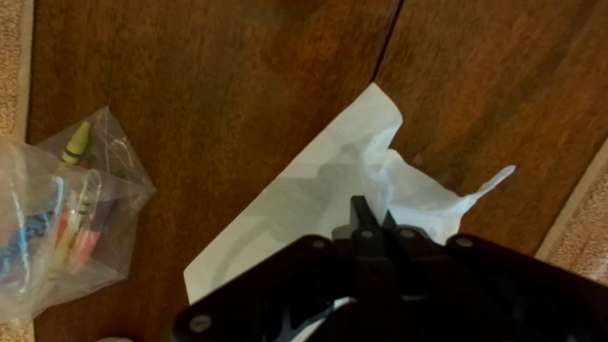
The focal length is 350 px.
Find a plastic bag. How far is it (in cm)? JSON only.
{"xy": [72, 202], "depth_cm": 16.6}
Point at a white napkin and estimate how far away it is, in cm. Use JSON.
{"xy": [345, 166], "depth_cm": 19.7}
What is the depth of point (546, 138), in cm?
20.3
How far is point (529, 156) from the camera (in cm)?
20.7
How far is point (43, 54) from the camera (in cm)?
18.4
